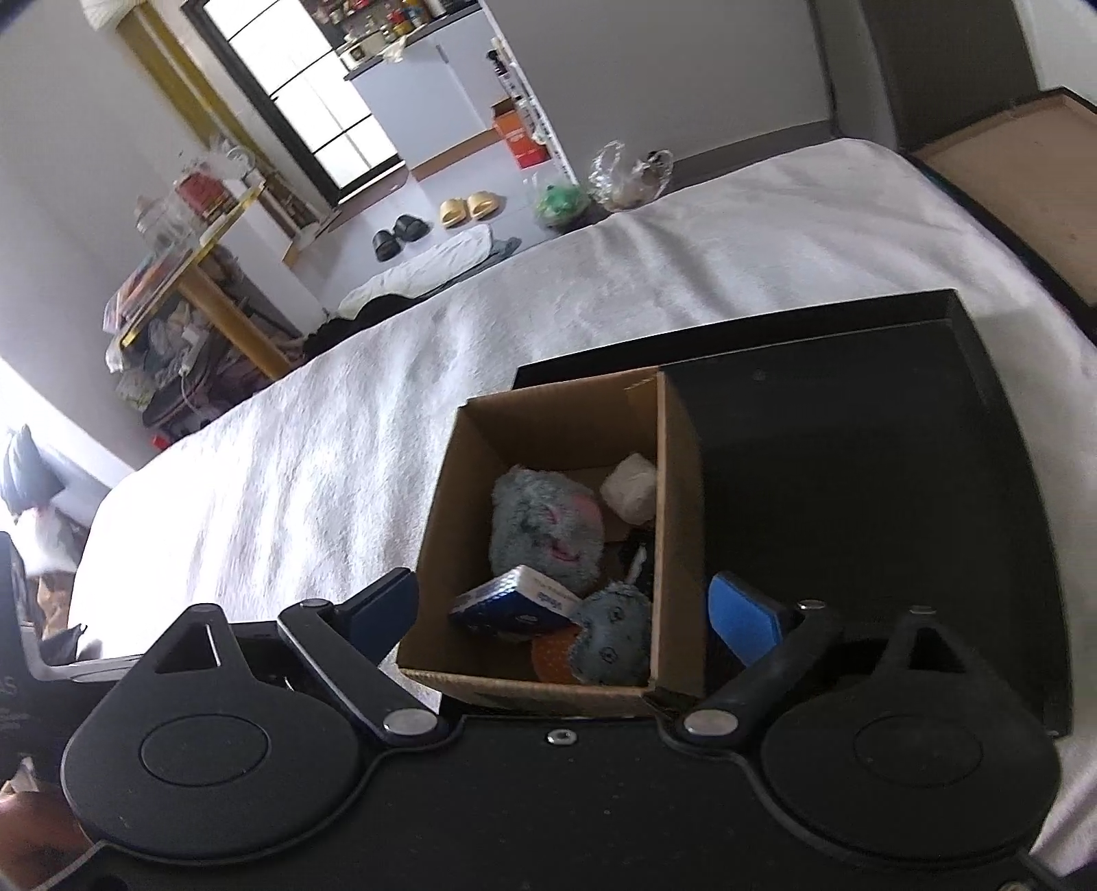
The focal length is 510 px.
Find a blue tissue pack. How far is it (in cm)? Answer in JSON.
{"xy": [520, 604], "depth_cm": 27.1}
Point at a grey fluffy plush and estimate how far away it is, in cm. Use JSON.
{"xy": [539, 515], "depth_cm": 31.0}
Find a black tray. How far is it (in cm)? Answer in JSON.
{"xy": [870, 480], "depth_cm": 29.8}
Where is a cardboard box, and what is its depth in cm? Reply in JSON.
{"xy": [527, 153], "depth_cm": 179.7}
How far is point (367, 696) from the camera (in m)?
0.061
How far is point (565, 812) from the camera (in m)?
0.043
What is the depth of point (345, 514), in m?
0.503
